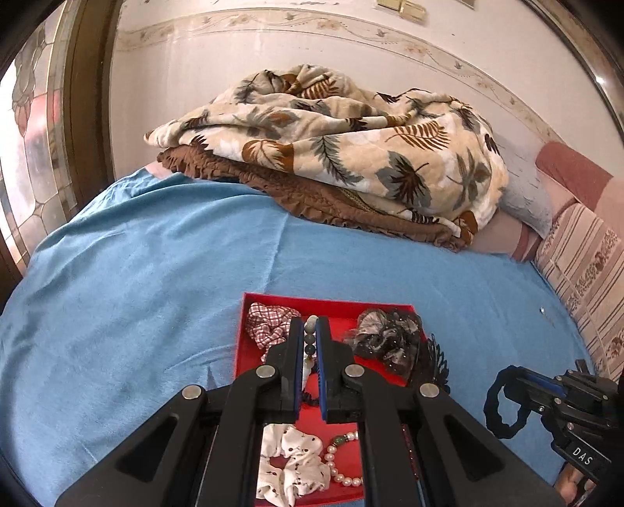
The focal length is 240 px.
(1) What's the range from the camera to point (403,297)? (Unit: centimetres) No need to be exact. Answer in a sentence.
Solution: The distance from the camera to point (403,297) is 38cm.
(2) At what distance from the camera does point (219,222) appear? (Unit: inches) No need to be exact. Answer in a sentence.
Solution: From the lens, point (219,222) is about 17in away.
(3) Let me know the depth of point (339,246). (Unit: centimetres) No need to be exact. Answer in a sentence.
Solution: The distance between the lens and point (339,246) is 46cm.
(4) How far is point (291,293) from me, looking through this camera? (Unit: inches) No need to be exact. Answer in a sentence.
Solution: From the viewpoint of this photo, point (291,293) is 14in away.
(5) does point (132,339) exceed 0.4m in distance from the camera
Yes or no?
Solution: No.
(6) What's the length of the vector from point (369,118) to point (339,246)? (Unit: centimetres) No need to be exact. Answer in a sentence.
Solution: In the real scene, point (369,118) and point (339,246) are separated by 32cm, point to point.
